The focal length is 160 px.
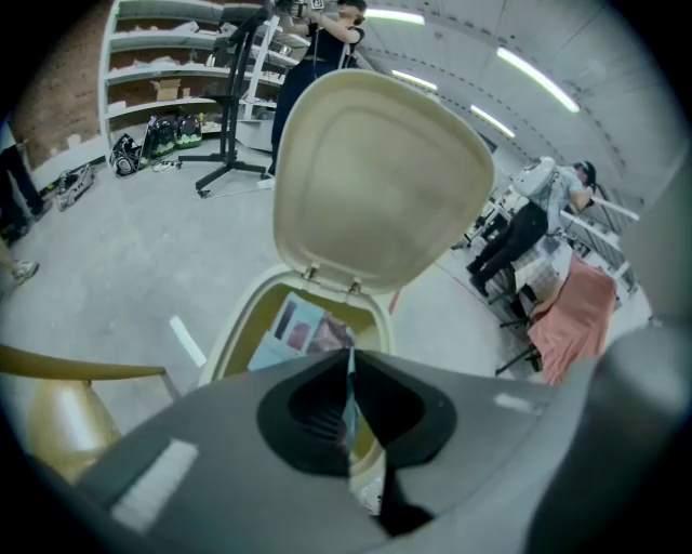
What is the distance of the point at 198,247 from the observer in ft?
1.950

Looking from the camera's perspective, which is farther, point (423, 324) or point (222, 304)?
point (423, 324)

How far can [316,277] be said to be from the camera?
24.2 cm

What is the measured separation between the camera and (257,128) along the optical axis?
1472 mm

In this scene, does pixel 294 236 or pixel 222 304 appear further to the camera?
pixel 222 304

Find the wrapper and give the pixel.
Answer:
(301, 330)

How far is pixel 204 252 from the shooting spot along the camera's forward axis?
1.951 feet

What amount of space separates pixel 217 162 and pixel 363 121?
1836 mm

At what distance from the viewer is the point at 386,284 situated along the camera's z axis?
0.233 m

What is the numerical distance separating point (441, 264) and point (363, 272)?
4.490 ft

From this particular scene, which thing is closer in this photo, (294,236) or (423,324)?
(294,236)

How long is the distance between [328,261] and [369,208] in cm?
9.8

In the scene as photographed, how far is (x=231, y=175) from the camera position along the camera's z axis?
1.052 m

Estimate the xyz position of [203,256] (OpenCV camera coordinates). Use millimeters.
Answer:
(-632, -53, 580)

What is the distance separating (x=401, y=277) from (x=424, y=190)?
12.0 cm

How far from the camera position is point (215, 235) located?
67.2cm

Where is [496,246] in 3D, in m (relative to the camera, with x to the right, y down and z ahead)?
(1.549, -0.237, 1.335)

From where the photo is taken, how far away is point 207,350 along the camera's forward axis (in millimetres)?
392
